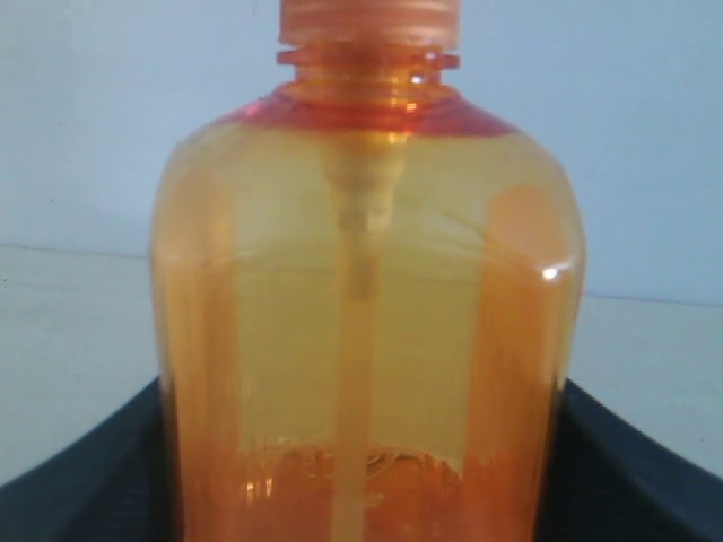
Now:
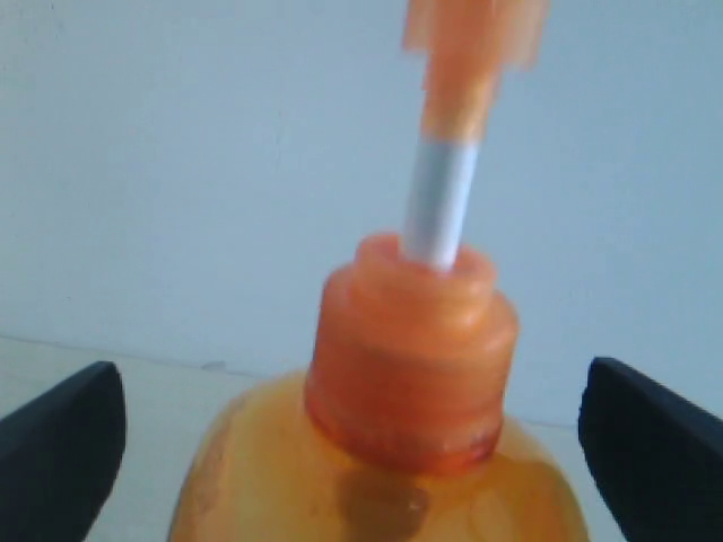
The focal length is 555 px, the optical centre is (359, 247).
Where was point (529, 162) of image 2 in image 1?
[535, 15]
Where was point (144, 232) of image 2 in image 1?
[123, 127]
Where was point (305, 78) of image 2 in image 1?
out of view
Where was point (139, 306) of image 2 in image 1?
[130, 208]
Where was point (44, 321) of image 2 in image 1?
[35, 230]
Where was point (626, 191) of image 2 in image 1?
[642, 42]
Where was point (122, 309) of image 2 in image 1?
[113, 213]
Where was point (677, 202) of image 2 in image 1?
[697, 52]
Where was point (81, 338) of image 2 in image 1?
[76, 245]
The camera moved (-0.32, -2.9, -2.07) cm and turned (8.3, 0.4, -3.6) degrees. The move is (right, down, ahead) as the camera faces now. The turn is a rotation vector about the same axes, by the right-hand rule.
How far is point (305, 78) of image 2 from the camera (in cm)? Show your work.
Same point in image 1: out of view, so can't triangulate
Estimated depth ≈ 42.2 cm
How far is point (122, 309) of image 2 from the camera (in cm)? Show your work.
Same point in image 1: (113, 213)
Lens distortion: small
With the camera's turn undone = (113, 213) rotated by (-8.3, -0.4, 3.6) degrees = (109, 278)
Disparity in y = 278 − 309 = -31 px
Pixels from centre = 278 − 247 = 31 px
Depth = (focal length × move down − pixels from centre × move ahead) / disparity = (555 × (-2.9) − 31 × (-2.07)) / (-31) = (-1609.5 − (-64.17)) / (-31) = -1545.33 / (-31) = 49.8 cm
